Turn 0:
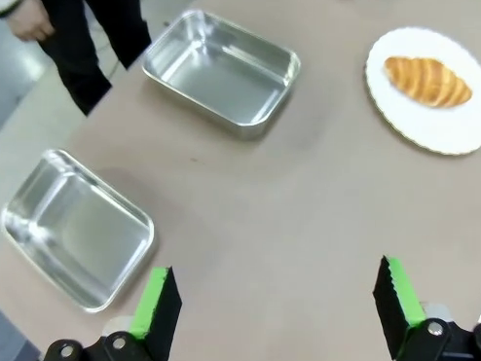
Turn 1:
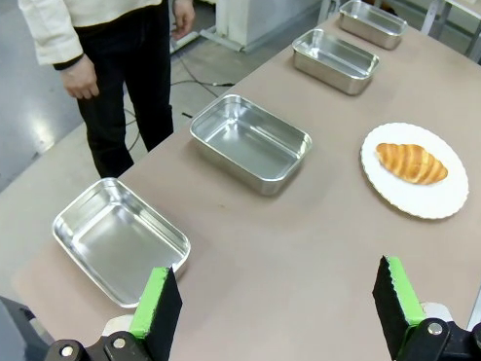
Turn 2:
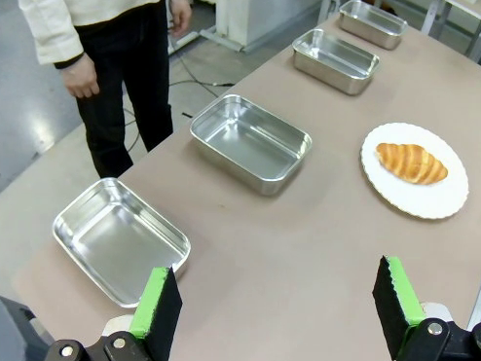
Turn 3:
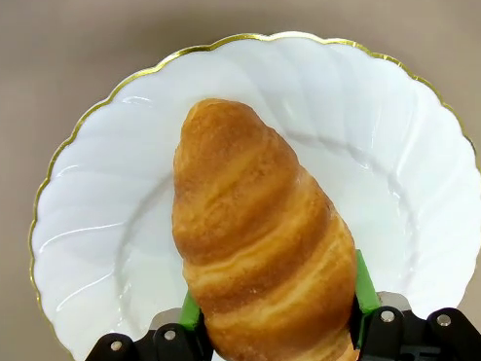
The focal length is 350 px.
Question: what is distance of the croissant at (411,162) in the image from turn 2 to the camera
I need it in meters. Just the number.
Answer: 0.573

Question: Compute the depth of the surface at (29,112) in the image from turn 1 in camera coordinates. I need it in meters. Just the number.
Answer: 1.920

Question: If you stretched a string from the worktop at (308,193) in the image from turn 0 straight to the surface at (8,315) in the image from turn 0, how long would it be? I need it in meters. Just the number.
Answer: 0.426

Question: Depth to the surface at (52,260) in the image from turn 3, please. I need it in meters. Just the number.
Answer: 0.136

